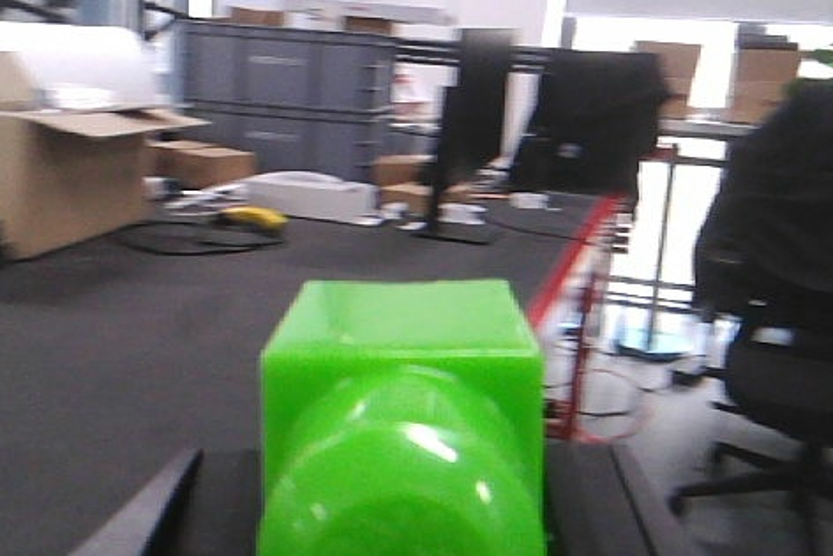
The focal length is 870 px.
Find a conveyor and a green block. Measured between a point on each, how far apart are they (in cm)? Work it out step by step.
Conveyor: pixel (41, 366), depth ≈ 106.7 cm
Green block: pixel (396, 382), depth ≈ 9.7 cm
Offset in the image plane ≈ 44.3 cm
Depth offset = 106.7 − 9.7 = 97.0 cm
Distance = √(offset in the image plane² + depth offset²) = √(44.3² + 97.0²) = 106.6 cm
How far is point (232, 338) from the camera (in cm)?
119.7
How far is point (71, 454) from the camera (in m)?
0.848
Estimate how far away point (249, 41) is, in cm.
230.1
